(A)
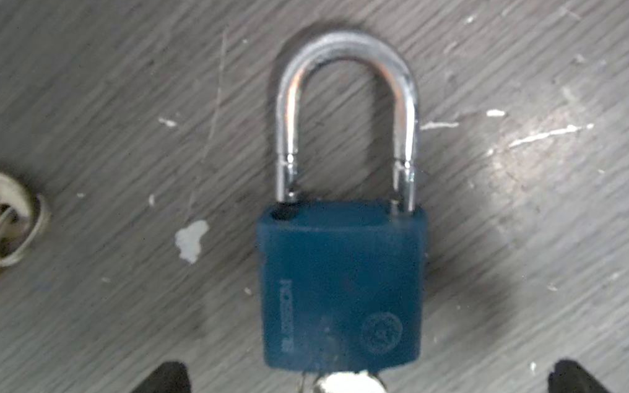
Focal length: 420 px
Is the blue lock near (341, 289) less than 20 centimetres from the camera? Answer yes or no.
yes
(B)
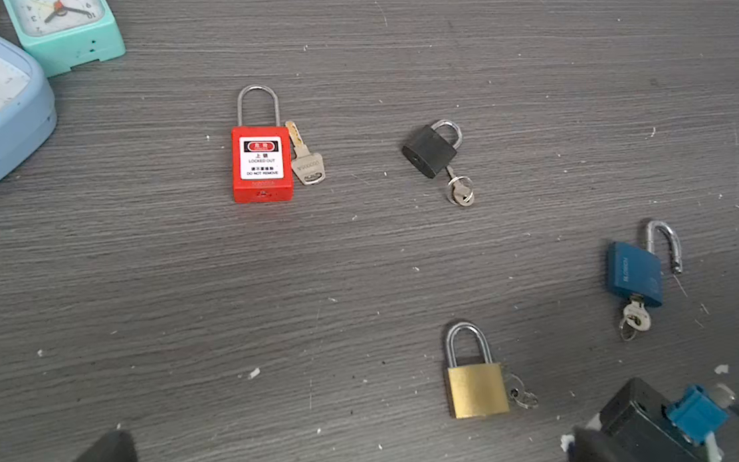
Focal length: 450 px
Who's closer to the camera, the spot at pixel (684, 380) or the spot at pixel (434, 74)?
spot at pixel (684, 380)
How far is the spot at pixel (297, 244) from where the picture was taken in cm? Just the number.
29.5
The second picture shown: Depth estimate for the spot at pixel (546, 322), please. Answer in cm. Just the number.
31.5
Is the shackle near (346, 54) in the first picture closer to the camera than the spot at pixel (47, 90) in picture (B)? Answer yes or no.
yes
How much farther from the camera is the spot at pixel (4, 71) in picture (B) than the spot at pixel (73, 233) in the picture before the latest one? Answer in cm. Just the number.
15.0
